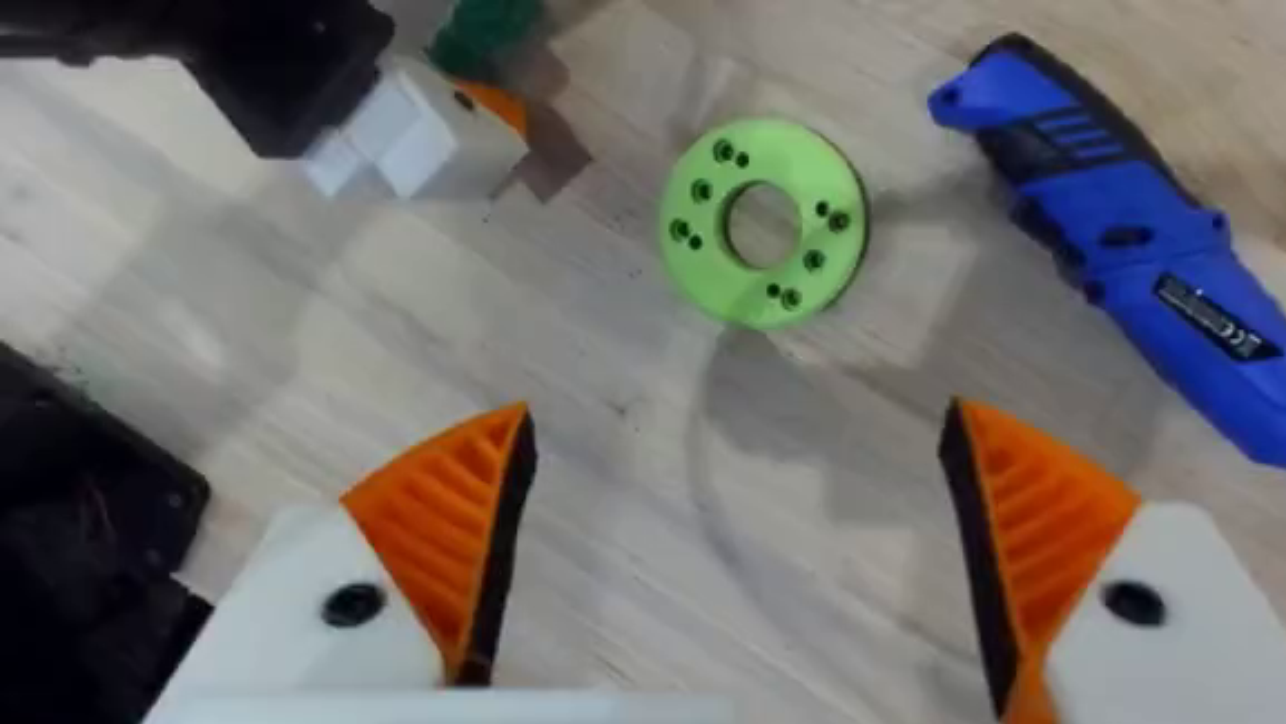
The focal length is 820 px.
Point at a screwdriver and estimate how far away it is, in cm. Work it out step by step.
Position in the image: (1148, 248)
Edge pixels: (1112, 320), (1224, 215)
Apparent size = sqrt((1224 - 1112)**2 + (320 - 215)**2) = 154 px
Actual size ~ 5.6 cm
Depth = focal length * actual size / apparent size = 820 * 5.6 / 154 = 29.8 cm
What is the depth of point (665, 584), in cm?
41.5
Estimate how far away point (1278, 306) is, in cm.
30.7
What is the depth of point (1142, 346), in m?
0.321
